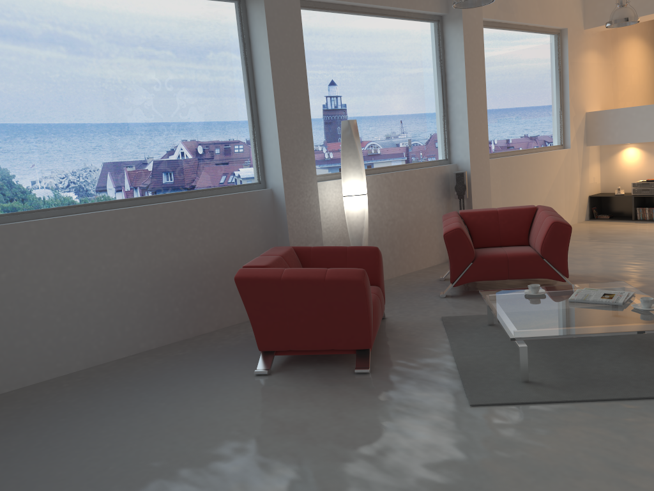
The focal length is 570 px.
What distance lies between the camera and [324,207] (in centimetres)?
584

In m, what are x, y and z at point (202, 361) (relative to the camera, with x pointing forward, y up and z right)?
(4.36, -0.89, -0.96)

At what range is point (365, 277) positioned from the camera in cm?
383

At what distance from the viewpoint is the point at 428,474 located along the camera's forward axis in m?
2.59

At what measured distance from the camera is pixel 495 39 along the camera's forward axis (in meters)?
7.67

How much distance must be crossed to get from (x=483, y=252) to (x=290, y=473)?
341cm

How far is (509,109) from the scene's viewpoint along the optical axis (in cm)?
797

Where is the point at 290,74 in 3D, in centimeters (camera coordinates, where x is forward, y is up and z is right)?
(523, 158, -34)

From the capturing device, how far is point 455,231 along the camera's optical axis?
17.6 feet

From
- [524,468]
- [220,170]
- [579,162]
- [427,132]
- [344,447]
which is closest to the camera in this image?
[524,468]

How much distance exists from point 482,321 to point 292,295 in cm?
171

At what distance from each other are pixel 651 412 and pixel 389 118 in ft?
14.3

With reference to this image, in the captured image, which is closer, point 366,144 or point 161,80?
point 161,80

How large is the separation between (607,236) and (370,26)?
4.37m

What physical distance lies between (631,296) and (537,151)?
4941mm

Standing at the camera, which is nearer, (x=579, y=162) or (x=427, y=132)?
(x=427, y=132)

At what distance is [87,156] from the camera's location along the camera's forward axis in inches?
176

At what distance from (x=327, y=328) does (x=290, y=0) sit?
3092 millimetres

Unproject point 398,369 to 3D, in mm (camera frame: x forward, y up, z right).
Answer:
(3830, -840, 482)

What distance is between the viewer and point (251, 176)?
5.42 meters

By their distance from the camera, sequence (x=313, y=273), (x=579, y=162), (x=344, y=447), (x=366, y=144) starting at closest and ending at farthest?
(x=344, y=447) < (x=313, y=273) < (x=366, y=144) < (x=579, y=162)

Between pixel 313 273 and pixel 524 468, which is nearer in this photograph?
pixel 524 468

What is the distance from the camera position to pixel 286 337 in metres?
3.99
